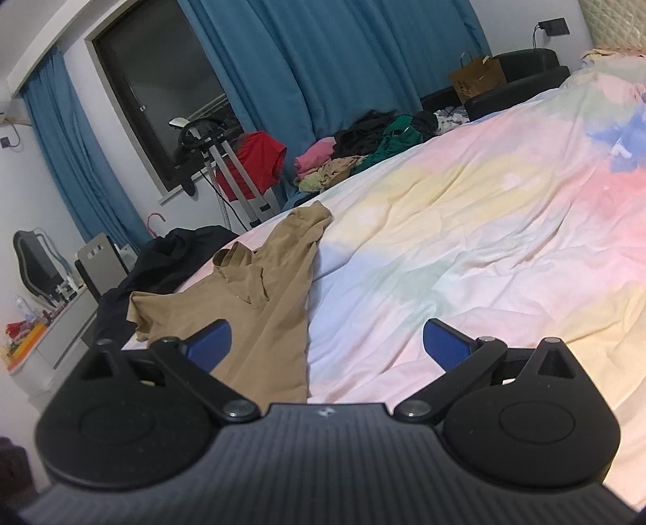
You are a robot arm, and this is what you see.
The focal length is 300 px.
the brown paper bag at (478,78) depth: 126.9 centimetres
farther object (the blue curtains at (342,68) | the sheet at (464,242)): the blue curtains
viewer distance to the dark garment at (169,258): 66.5 centimetres
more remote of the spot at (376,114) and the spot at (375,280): the spot at (376,114)
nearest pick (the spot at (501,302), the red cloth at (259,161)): the spot at (501,302)
